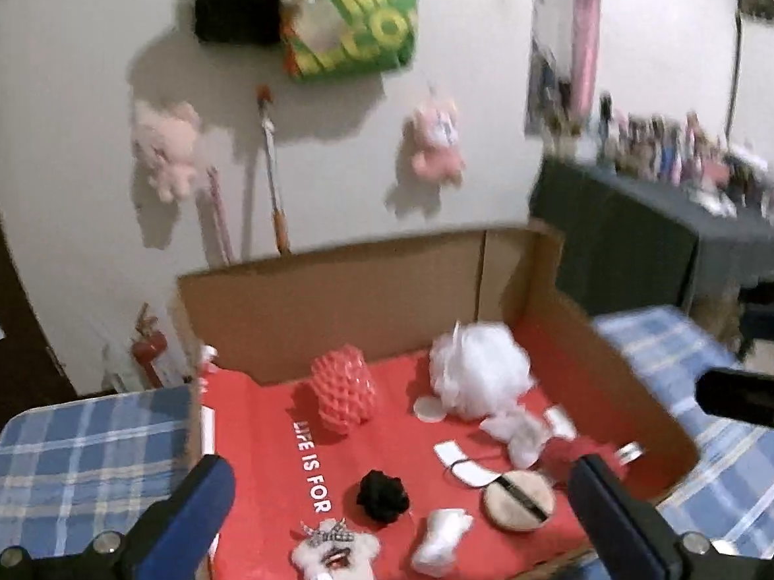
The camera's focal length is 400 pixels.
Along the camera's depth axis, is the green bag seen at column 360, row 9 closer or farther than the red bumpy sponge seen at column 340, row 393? farther
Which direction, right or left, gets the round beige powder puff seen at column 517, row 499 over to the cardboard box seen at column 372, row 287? left
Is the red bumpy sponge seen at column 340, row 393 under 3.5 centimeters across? Nope
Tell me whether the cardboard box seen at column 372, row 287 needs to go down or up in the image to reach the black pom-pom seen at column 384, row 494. down
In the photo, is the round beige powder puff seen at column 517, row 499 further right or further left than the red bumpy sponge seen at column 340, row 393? right
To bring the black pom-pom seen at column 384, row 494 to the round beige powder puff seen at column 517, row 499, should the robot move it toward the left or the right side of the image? right
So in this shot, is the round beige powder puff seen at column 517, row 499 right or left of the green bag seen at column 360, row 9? right
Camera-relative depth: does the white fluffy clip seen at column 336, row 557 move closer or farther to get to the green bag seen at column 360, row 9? farther
